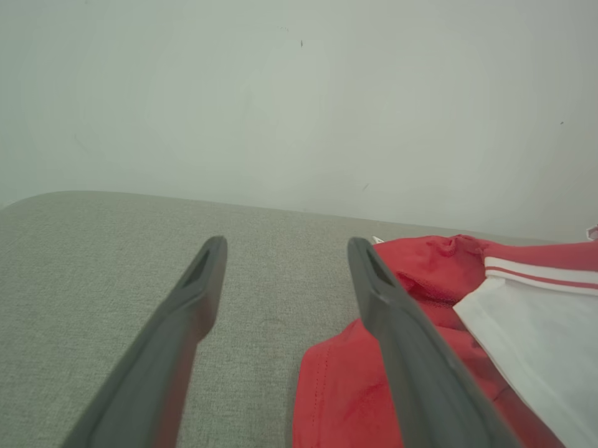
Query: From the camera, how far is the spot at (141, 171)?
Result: Approximately 59 cm
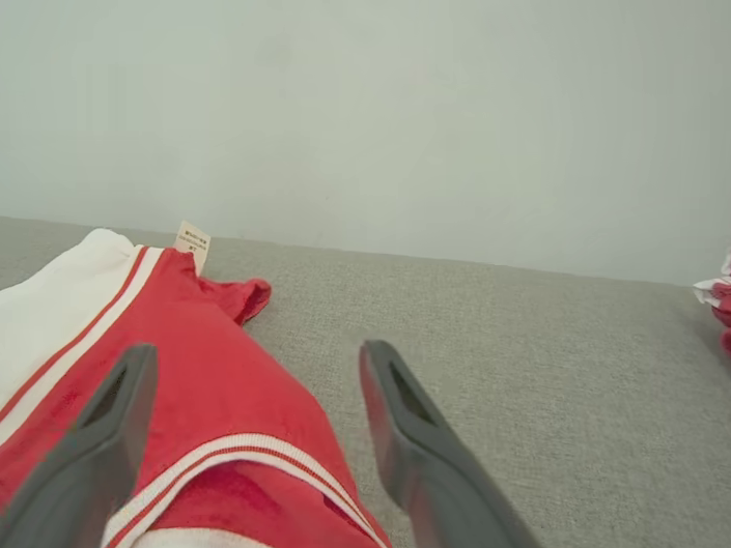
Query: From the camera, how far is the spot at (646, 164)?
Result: Approximately 57 cm
